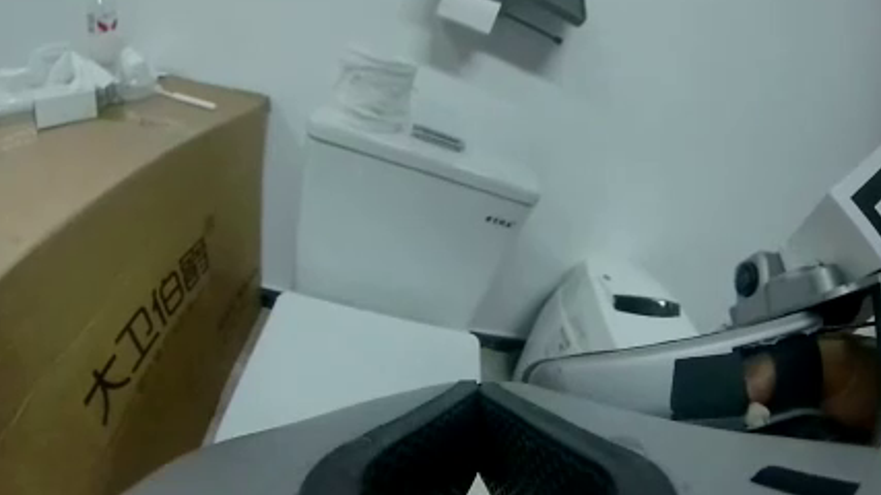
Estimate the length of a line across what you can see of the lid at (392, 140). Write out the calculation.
Physical span ≈ 34.2 cm
Opposite edges: (313, 116), (537, 186)
Span in the image = √((537 − 313)² + (186 − 116)²) = 235 px
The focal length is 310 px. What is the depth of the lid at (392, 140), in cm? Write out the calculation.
Depth = focal length × physical span ÷ span in the image = 310 × 34.2 ÷ 235 = 45.1 cm
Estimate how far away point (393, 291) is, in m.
0.532
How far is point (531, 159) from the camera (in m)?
0.725
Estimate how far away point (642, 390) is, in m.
0.081
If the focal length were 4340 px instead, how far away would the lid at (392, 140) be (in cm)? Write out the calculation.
Depth = focal length × physical span ÷ span in the image = 4340 × 34.2 ÷ 235 = 631.6 cm
